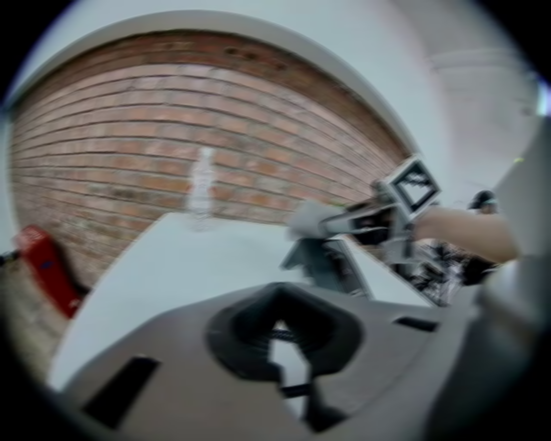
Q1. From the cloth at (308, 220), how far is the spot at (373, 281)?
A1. approximately 303 millimetres

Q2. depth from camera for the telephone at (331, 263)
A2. approximately 222 millimetres

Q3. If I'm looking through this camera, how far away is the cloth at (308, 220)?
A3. approximately 252 millimetres

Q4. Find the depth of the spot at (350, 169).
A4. approximately 575 millimetres

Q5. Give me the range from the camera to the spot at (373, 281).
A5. approximately 321 millimetres

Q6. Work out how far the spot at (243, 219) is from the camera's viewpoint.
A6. approximately 501 millimetres

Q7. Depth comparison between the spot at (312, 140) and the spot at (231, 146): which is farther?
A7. the spot at (312, 140)

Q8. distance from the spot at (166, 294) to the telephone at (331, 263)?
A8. approximately 284 millimetres

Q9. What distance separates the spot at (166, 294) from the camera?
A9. approximately 150 millimetres

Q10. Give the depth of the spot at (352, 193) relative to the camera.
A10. approximately 633 millimetres

